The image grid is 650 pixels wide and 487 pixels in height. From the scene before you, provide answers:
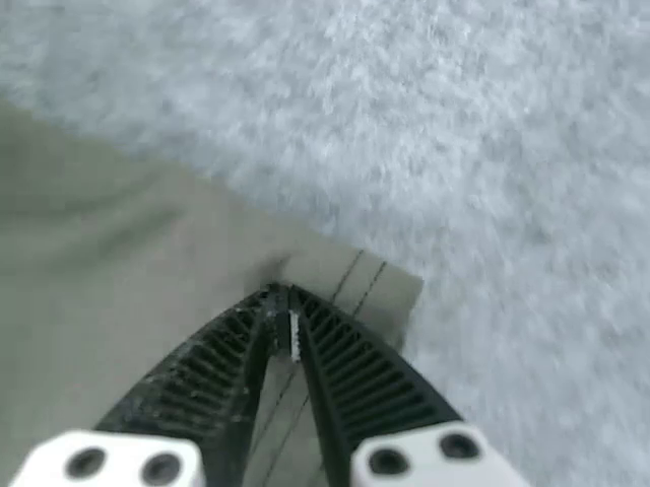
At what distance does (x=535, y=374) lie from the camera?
17.3cm

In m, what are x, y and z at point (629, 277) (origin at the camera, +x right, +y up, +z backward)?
(0.113, -0.015, -0.169)

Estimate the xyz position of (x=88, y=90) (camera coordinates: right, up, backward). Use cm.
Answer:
(-7.1, 4.5, -14.2)

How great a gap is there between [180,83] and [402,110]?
2.76 inches

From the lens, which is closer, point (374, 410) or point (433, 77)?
point (374, 410)

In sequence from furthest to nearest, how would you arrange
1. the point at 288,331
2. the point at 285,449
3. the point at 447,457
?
1. the point at 285,449
2. the point at 288,331
3. the point at 447,457

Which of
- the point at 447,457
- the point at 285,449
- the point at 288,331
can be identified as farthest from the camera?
the point at 285,449

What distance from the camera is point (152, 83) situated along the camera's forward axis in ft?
0.47

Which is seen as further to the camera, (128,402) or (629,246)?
(629,246)

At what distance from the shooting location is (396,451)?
0.248 feet

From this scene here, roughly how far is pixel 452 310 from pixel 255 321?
0.08m

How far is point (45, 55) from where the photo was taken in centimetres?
13.9

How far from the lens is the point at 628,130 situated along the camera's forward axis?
15.3 cm

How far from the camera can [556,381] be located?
0.17m

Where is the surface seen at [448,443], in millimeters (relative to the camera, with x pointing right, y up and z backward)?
(22, -35, -79)

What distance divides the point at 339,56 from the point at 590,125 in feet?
0.28

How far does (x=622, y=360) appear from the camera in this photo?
0.582 ft

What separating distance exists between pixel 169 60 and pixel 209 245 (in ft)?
0.19

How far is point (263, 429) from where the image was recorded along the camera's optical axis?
5.92 inches

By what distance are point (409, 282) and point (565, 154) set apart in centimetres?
6.7

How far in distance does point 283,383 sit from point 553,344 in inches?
3.95

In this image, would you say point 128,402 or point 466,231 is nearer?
point 128,402

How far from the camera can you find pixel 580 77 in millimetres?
148
